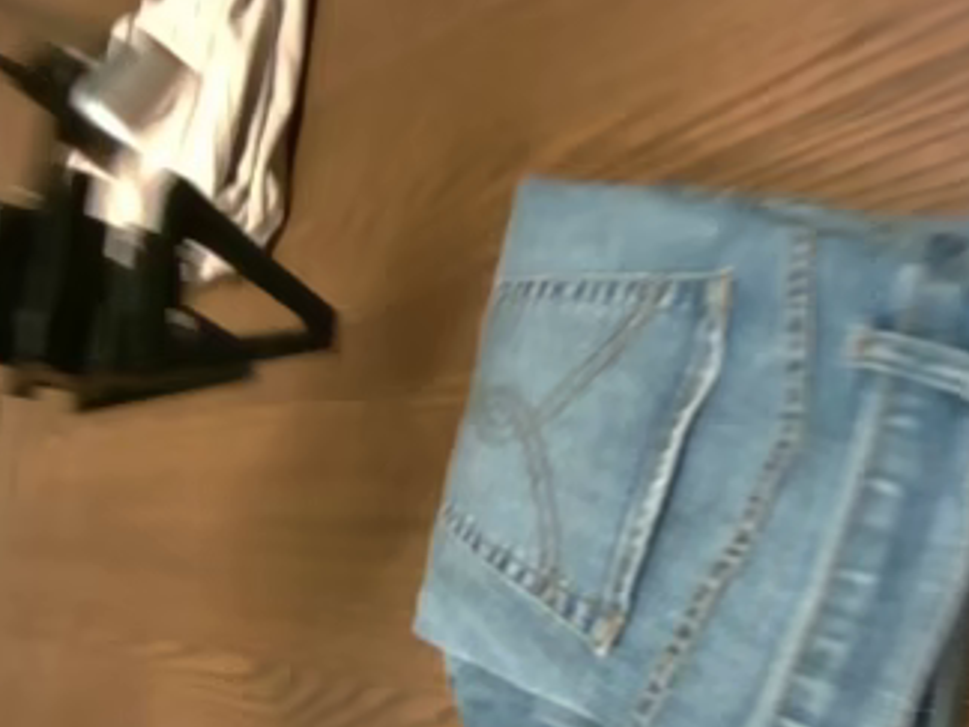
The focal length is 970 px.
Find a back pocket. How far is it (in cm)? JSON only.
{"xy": [596, 366], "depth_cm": 38.2}
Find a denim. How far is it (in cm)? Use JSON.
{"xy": [698, 611], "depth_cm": 32.7}
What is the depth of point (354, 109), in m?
0.620
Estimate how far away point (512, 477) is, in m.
0.400
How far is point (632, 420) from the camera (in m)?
0.365
